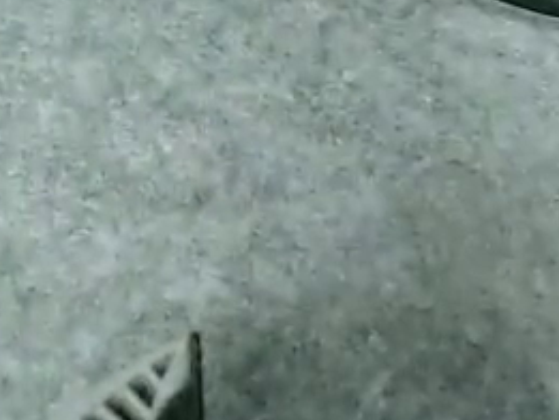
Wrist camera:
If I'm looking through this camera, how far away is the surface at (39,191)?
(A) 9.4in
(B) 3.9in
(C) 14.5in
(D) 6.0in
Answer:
(D) 6.0in
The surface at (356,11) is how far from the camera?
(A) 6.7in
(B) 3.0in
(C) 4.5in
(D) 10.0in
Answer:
(A) 6.7in
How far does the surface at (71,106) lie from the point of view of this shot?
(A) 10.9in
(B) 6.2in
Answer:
(B) 6.2in
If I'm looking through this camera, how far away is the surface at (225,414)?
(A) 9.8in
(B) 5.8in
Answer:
(B) 5.8in
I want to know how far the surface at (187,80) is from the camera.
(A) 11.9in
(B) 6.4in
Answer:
(B) 6.4in
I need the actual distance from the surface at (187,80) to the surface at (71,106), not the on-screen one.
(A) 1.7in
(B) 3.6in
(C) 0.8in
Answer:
(C) 0.8in
